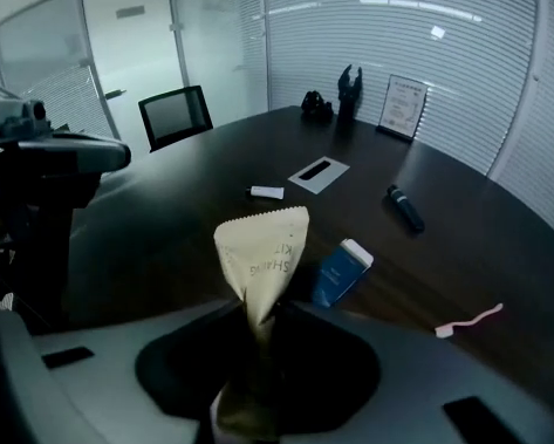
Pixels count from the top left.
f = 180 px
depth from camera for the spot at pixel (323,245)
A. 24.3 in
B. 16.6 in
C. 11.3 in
C
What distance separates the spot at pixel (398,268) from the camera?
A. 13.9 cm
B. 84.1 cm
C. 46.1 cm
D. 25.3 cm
D
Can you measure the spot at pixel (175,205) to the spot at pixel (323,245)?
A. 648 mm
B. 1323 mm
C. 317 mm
C
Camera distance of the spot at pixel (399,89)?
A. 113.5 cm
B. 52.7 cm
B
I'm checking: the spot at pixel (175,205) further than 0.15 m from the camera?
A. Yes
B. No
A
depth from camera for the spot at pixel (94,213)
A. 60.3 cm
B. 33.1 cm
B
